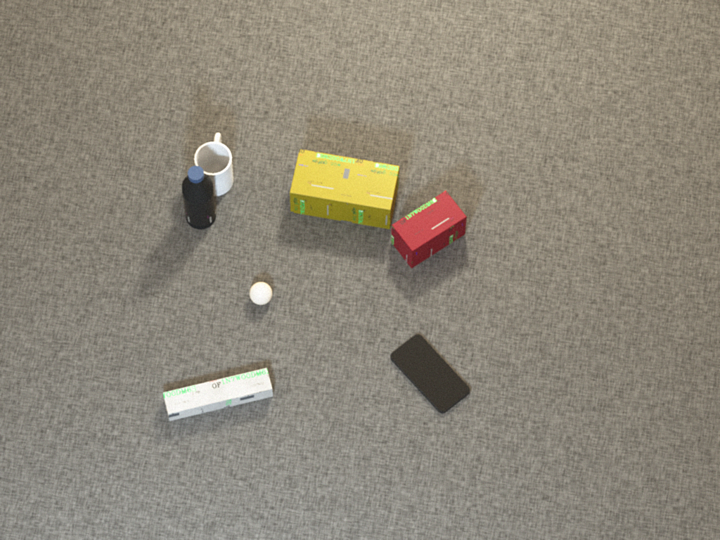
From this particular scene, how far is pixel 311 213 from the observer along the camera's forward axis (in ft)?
16.923

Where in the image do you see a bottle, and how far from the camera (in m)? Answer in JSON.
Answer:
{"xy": [198, 199], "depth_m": 5.038}

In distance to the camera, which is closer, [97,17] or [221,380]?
[221,380]

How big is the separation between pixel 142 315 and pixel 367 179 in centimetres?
49.9

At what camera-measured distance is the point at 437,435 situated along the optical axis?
498.2cm

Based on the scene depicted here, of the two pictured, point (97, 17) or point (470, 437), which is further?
point (97, 17)

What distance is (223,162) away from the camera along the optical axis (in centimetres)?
519.2

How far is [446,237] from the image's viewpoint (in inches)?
200.95

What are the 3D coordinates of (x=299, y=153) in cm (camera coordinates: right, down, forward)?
(-11.5, -22.3, 512.8)

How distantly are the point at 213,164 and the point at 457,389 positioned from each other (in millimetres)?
663

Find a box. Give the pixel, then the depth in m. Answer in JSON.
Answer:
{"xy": [344, 188], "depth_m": 5.097}

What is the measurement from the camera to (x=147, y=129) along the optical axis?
524.6cm

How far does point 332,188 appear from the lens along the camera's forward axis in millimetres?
5097

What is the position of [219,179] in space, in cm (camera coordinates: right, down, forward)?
(-26.9, -17.3, 512.5)

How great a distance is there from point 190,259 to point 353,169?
0.355 metres

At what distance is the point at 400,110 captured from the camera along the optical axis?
5.265 m

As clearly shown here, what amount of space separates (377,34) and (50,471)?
1104mm

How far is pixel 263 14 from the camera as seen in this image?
535.4 centimetres
